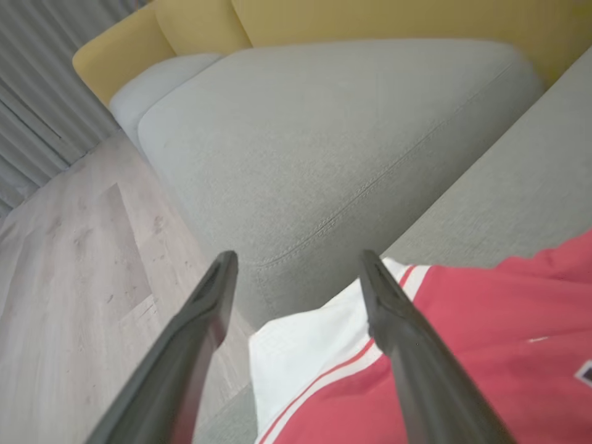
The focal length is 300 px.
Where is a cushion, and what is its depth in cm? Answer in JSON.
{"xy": [313, 139], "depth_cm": 43.3}
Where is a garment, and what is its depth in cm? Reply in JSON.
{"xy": [563, 324], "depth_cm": 14.4}
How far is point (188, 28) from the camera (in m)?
1.595
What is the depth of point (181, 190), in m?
0.569
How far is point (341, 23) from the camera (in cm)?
76.4
